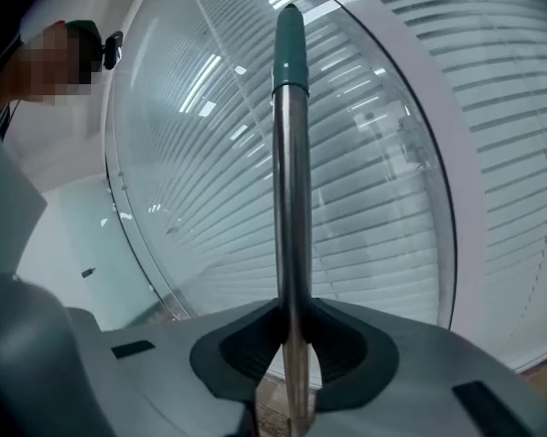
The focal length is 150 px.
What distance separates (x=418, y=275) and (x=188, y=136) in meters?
0.45

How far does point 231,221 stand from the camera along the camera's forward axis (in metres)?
0.28

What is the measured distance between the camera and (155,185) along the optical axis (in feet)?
1.42

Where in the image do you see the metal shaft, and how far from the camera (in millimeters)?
[294, 216], 85 millimeters

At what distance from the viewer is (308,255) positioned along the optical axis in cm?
8.8

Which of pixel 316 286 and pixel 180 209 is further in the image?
pixel 180 209

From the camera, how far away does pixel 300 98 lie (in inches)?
3.23

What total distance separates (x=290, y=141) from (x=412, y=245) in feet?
0.57

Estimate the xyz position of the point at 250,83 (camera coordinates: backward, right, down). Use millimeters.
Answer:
(-170, -37, -185)

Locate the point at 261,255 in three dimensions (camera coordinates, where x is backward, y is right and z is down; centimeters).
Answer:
(-26.3, -2.1, 6.4)

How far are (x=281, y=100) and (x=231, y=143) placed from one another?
0.16 meters

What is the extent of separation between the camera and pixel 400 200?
0.13 metres

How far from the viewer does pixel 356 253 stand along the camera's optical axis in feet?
0.56

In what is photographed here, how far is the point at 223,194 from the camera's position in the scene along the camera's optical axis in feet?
0.87

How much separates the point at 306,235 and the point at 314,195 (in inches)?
4.11

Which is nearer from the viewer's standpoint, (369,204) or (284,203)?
(284,203)

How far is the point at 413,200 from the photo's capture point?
0.391ft

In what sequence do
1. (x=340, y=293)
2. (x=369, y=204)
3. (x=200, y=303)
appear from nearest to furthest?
(x=369, y=204) < (x=340, y=293) < (x=200, y=303)
